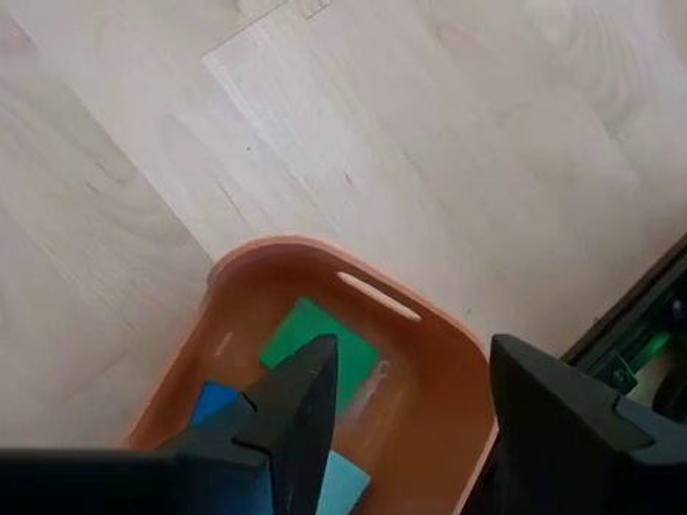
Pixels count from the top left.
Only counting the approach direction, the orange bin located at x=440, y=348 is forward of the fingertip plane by 2.6 in.
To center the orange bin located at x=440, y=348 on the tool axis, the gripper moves 0.7 in to the right and 1.5 in down.
